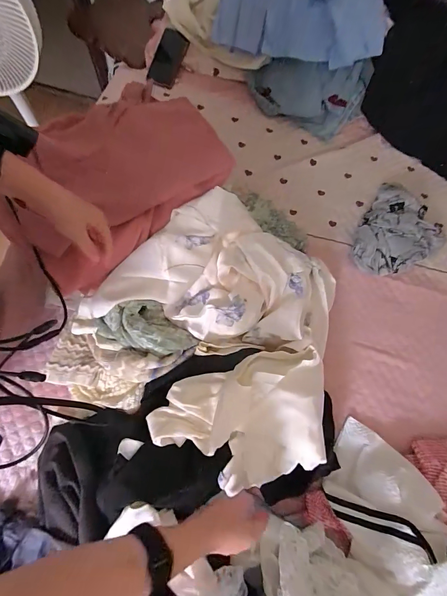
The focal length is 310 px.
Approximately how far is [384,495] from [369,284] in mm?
411

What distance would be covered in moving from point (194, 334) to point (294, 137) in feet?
2.118

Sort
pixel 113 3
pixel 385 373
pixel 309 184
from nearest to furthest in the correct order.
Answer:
pixel 385 373, pixel 309 184, pixel 113 3

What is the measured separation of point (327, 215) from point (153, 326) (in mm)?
523

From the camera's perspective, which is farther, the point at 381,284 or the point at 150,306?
the point at 381,284

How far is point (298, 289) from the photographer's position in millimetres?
606

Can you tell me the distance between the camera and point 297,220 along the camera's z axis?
2.501 ft

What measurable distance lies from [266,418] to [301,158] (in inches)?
26.47

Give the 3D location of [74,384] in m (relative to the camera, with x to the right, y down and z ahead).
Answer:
(-0.268, 0.156, 0.550)

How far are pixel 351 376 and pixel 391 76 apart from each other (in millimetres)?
821

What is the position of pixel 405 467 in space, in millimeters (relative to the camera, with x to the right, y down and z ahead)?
(315, 294, 530)

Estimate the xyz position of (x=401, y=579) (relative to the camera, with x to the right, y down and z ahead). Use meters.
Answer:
(0.259, 0.410, 0.445)

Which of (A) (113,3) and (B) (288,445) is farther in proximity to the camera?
(A) (113,3)

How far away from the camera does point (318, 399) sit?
511 millimetres

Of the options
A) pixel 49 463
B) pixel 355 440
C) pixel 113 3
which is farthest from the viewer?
pixel 113 3

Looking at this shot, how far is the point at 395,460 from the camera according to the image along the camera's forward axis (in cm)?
54.1

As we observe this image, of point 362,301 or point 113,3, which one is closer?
point 362,301

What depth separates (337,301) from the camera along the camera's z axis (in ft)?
2.262

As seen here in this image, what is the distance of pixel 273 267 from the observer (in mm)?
593

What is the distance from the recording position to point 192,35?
0.857 meters

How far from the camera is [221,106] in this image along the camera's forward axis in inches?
34.87

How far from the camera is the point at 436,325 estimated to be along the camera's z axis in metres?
0.689

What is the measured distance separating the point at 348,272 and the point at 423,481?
42.0 cm
